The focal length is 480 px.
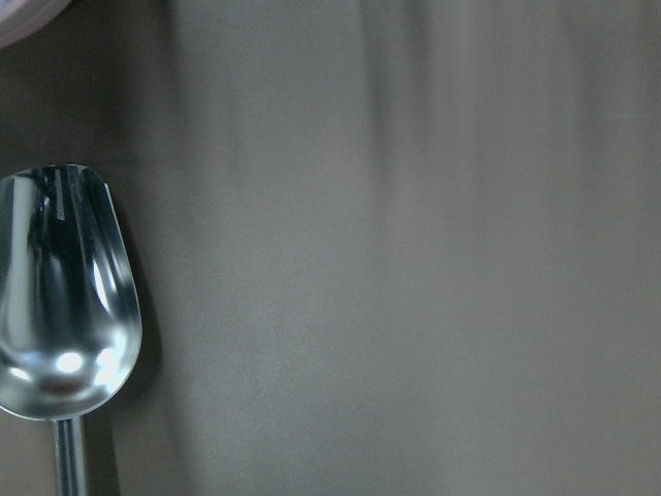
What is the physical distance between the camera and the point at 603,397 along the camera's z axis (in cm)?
33.6

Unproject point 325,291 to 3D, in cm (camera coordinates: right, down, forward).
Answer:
(-0.3, 2.9, 30.1)

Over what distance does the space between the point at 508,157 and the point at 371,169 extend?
0.087 meters

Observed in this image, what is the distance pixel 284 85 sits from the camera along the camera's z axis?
10.93 inches

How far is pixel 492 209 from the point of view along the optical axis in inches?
11.91

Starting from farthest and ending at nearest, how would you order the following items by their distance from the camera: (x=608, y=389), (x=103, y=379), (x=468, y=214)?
1. (x=608, y=389)
2. (x=468, y=214)
3. (x=103, y=379)

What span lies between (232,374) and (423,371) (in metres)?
0.125

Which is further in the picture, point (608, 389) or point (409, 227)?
point (608, 389)

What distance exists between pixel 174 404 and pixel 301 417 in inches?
3.21

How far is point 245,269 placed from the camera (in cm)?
29.3

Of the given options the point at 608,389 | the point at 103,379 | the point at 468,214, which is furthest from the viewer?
the point at 608,389

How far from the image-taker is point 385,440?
0.324 meters

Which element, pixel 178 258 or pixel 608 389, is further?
pixel 608 389

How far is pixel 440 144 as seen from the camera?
0.292 metres

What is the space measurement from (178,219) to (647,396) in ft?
1.135

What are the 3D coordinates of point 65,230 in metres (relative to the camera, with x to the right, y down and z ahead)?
(-0.146, -0.008, 0.262)

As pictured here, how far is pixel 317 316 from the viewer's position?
0.303 m

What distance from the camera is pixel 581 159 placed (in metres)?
0.303

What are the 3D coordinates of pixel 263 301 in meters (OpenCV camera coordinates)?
(-0.042, 0.034, 0.298)

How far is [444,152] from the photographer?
0.293 metres

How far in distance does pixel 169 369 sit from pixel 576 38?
32.3 centimetres

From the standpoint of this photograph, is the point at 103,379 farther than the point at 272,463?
No

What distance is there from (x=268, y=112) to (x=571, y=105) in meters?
0.188
